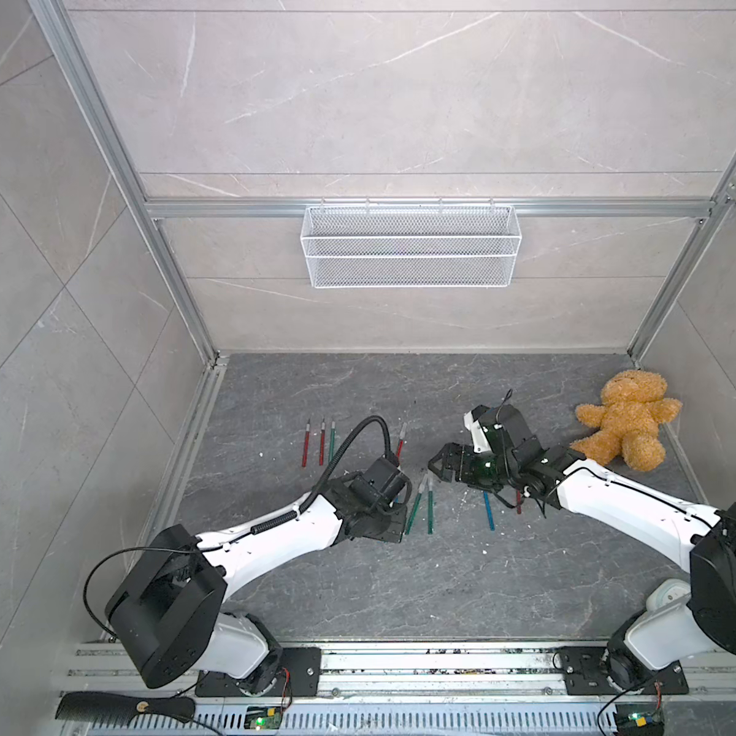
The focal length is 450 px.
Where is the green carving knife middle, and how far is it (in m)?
(412, 514), 0.935 m
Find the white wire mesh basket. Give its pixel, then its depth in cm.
(341, 253), 89.6 cm
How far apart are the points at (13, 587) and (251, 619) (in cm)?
34.3
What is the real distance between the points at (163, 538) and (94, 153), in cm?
76.8
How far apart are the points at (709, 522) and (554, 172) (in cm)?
71.6
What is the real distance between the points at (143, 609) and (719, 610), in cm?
57.3
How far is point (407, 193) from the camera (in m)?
0.93
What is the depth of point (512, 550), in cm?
88.8
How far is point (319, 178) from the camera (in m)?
0.90
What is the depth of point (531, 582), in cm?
85.3
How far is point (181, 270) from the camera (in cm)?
106.9
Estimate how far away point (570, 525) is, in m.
0.93
